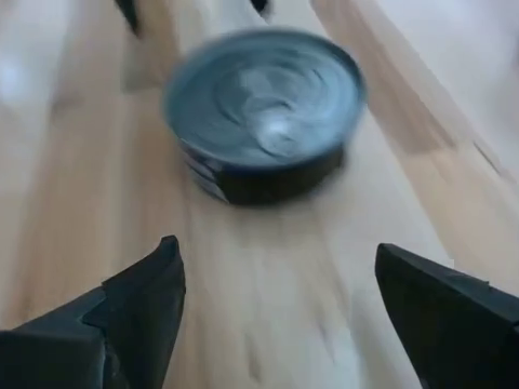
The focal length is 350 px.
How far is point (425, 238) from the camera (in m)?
0.14
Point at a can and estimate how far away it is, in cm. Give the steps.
Location: (266, 91)
Edge pixels: (180, 143), (363, 82)
Apparent size = √((363 - 180)² + (143 - 82)²) = 193 px
True size ≈ 7.8 cm
Depth = focal length · true size / apparent size = 350 · 7.8 / 193 = 14.1 cm
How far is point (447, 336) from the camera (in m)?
0.07
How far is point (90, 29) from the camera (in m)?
0.25
